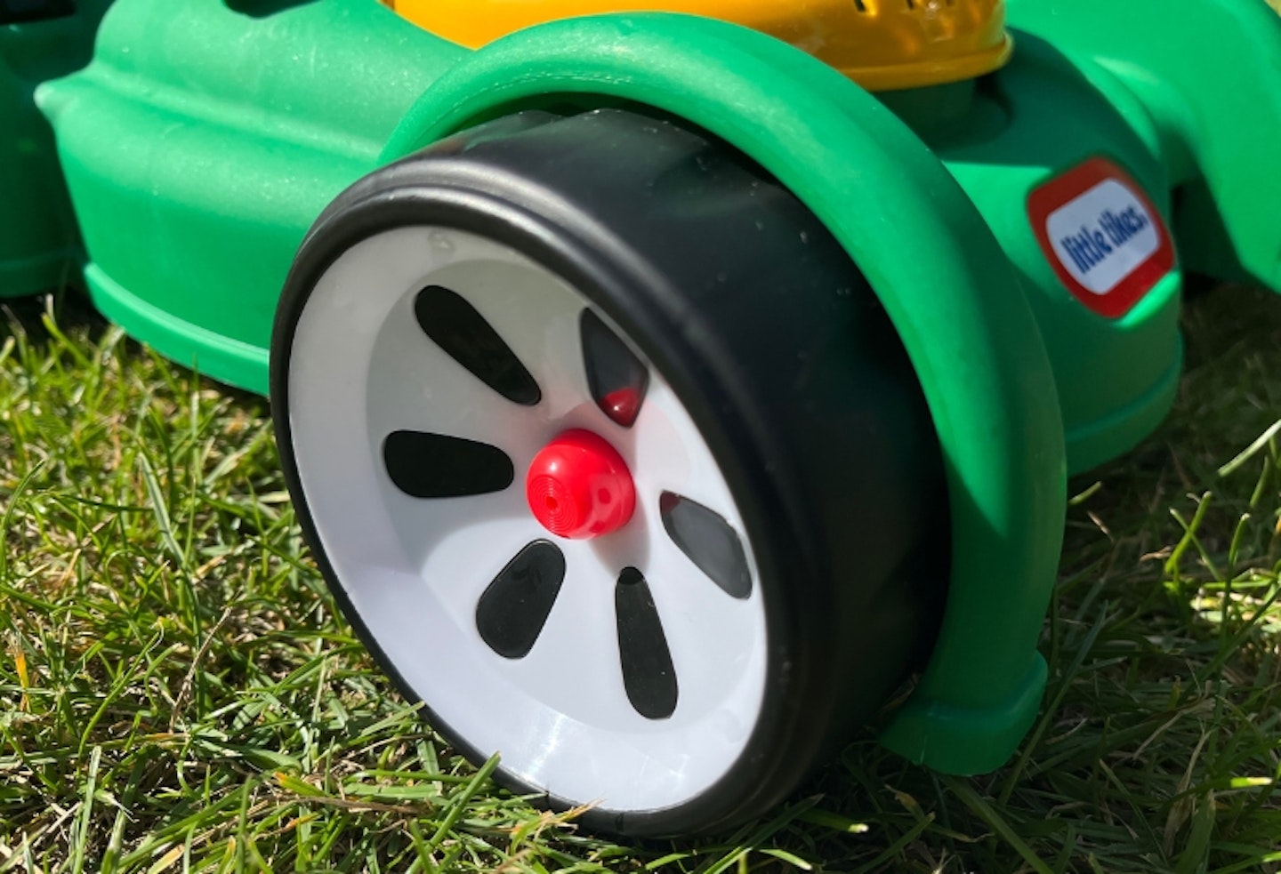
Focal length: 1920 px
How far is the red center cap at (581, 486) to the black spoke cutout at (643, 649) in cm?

About 3.9 centimetres.

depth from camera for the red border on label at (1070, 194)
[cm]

About 47.9 centimetres.

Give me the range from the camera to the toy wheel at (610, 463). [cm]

About 39.9 centimetres.

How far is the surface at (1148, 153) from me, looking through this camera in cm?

About 51.4 centimetres.

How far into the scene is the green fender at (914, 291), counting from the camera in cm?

About 35.7 centimetres.

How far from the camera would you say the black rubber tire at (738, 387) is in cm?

About 34.3 centimetres.

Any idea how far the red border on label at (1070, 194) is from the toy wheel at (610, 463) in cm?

About 15.4 centimetres.

